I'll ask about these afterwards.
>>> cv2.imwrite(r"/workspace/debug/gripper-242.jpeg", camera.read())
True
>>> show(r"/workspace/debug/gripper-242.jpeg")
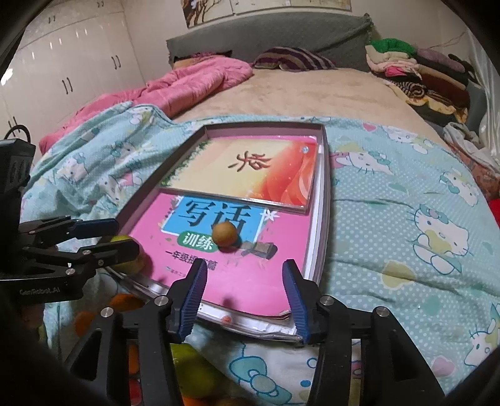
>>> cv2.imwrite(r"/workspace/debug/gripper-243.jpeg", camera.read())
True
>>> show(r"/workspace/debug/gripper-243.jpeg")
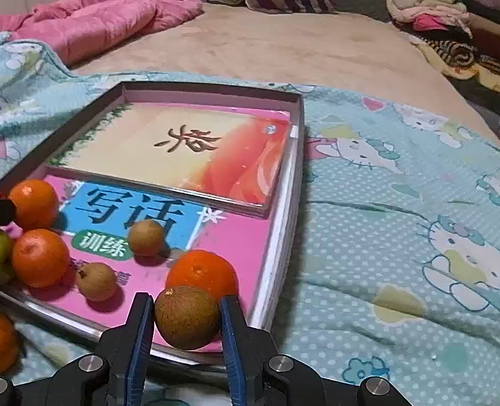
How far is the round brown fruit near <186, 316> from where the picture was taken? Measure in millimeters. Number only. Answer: 103
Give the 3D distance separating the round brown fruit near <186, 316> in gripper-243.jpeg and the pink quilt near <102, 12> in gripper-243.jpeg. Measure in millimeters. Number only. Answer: 916
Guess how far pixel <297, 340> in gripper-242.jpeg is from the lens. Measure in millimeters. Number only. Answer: 92
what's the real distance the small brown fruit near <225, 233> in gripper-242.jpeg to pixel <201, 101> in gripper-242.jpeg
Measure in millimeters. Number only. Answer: 695
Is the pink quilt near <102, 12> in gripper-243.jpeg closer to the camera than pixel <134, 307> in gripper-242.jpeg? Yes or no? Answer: No.
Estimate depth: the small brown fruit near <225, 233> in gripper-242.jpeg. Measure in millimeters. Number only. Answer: 169
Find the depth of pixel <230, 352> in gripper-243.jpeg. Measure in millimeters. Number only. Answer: 89
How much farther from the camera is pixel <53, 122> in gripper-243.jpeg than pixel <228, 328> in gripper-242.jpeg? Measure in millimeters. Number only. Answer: 204
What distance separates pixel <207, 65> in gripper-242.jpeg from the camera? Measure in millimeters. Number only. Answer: 1026
